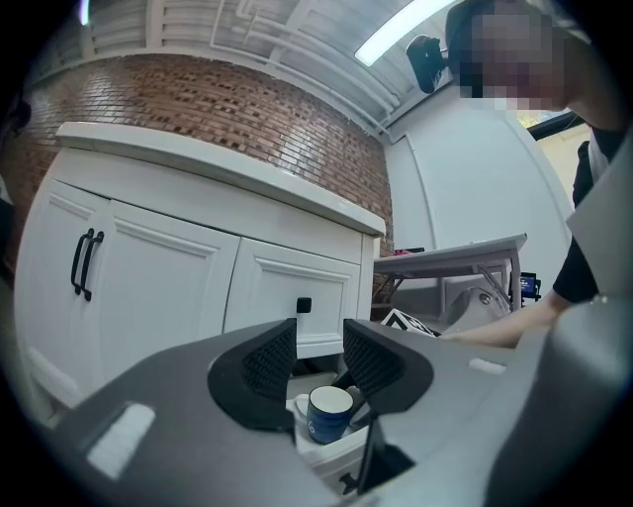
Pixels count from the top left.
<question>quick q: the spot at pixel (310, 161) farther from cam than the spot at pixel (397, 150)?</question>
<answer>nope</answer>
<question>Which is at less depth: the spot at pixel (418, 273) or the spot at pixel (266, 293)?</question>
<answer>Should be the spot at pixel (266, 293).</answer>
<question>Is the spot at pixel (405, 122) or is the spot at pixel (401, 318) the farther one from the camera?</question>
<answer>That's the spot at pixel (405, 122).</answer>
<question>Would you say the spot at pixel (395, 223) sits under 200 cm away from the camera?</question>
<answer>yep</answer>
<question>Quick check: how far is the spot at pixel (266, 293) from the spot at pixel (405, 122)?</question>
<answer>Close to 242.7 cm.</answer>
